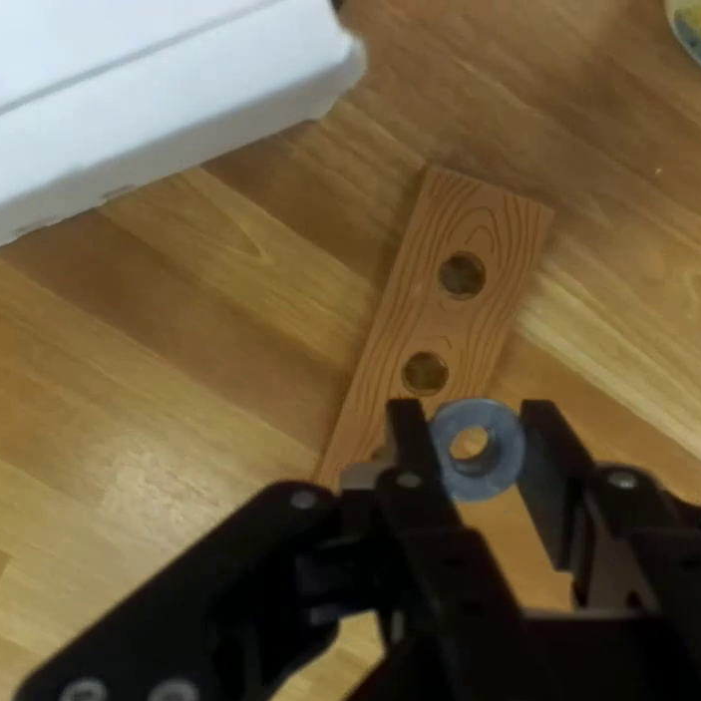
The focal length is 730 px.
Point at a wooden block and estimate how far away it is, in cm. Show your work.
Position in the image: (447, 321)
Edges: (372, 321), (497, 366)
Size in pixels = √((497 - 372)² + (366 - 321)²) = 133 px
Real size ≈ 4.0 cm
Distance = focal length · real size / size in pixels = 730 · 4.0 / 133 = 22.0 cm
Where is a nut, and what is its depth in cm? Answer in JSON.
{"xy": [473, 483], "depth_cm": 17.1}
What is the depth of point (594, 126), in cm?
21.4
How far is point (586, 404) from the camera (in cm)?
23.5
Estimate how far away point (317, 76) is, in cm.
9.9
